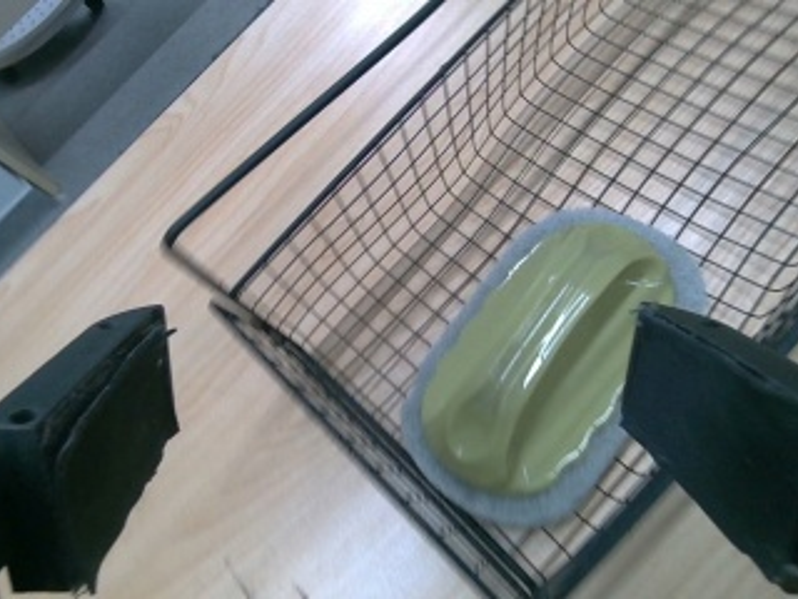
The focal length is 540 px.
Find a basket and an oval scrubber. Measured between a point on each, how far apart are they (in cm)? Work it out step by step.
Basket: pixel (672, 113), depth ≈ 25.5 cm
Oval scrubber: pixel (509, 415), depth ≈ 19.9 cm
Offset in the image plane ≈ 16.2 cm
Depth offset = 25.5 − 19.9 = 5.6 cm
Distance = √(offset in the image plane² + depth offset²) = √(16.2² + 5.6²) = 17.1 cm
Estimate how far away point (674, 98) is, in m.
0.26
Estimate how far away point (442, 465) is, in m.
0.21
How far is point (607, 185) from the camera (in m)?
0.25
